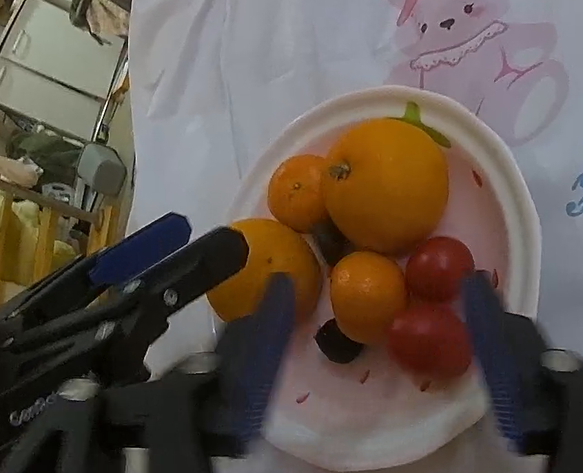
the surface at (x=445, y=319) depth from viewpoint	158 millimetres
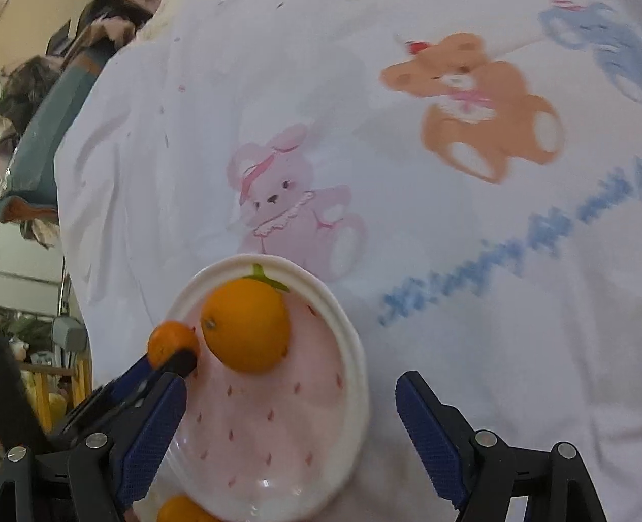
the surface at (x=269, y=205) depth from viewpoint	238 millimetres
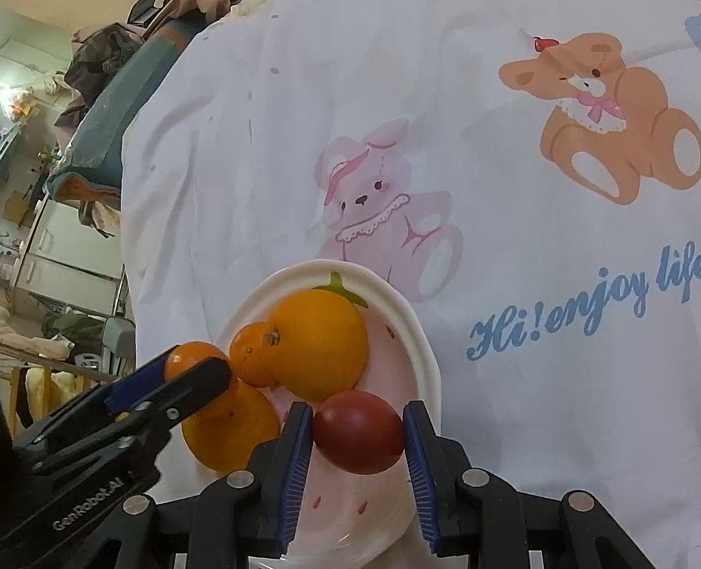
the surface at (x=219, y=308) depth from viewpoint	291 millimetres
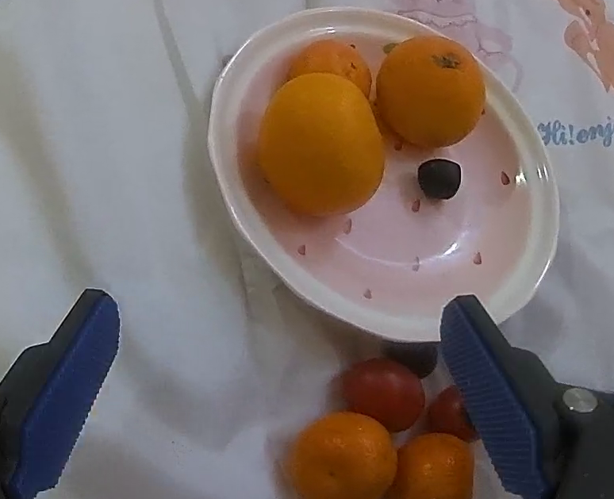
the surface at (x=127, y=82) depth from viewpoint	214 millimetres
